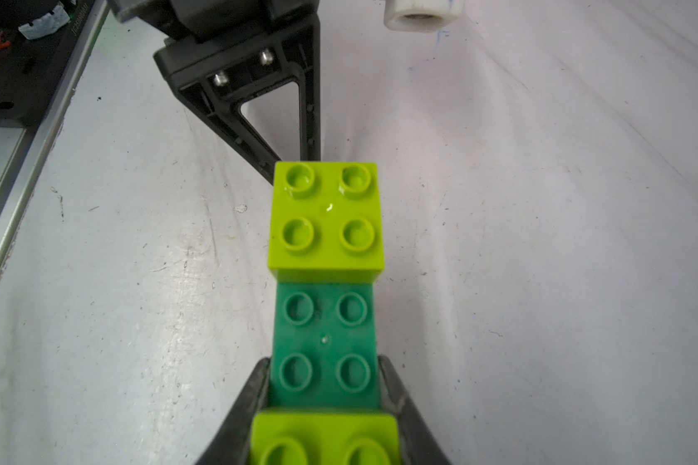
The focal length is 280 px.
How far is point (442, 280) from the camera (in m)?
0.173
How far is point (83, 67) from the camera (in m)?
0.216
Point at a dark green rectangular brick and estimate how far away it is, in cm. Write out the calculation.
Pixel: (325, 337)
Edge pixels: (273, 344), (376, 347)
Size in the image = sqrt((376 - 273)^2 + (347 - 344)^2) = 103 px
True size: about 2.8 cm
Depth = focal length * true size / size in the image = 280 * 2.8 / 103 = 7.6 cm
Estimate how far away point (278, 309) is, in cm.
8.0
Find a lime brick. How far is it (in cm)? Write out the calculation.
Pixel: (325, 230)
Edge pixels: (271, 221), (381, 223)
Size in the image = sqrt((381 - 271)^2 + (223 - 221)^2) = 110 px
True size: about 3.1 cm
Depth = focal length * true size / size in the image = 280 * 3.1 / 110 = 7.9 cm
